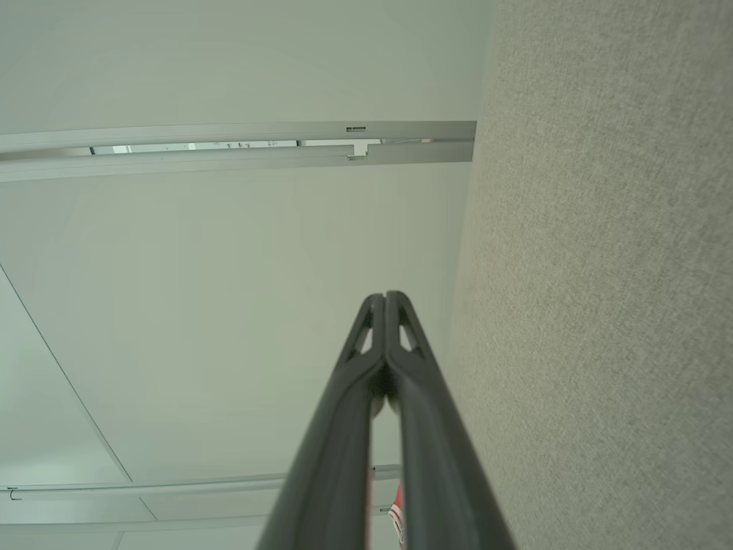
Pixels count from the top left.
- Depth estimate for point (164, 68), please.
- Roughly 62.1cm
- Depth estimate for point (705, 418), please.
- Roughly 13.4cm
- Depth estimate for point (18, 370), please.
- Roughly 90.6cm
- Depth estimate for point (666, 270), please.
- Roughly 14.7cm
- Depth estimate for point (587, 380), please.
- Roughly 20.0cm
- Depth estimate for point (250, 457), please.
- Roughly 111.4cm
